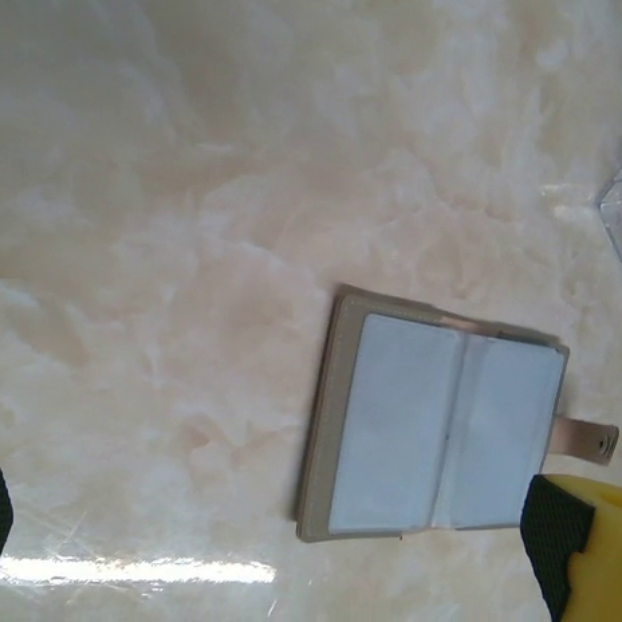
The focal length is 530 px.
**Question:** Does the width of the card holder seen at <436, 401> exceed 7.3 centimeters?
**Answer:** Yes

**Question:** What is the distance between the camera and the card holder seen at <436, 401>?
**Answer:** Roughly 24.3 centimeters from the viewpoint.

